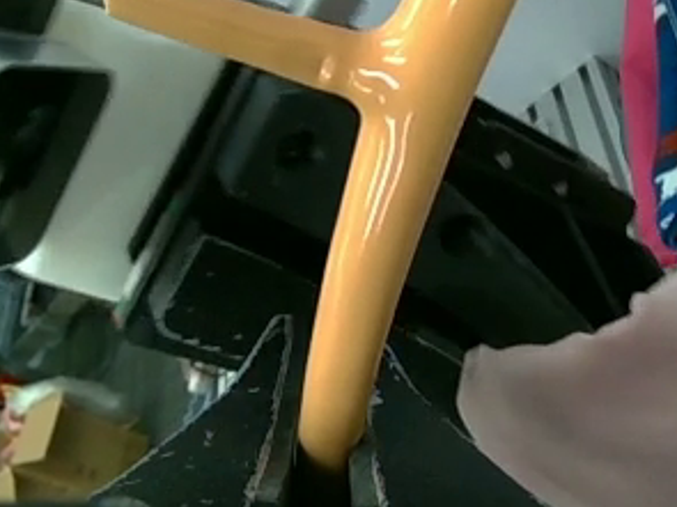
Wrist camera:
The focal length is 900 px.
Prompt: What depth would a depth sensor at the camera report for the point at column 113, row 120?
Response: 17 centimetres

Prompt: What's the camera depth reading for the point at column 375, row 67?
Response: 8 centimetres

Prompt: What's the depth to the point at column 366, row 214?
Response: 8 centimetres

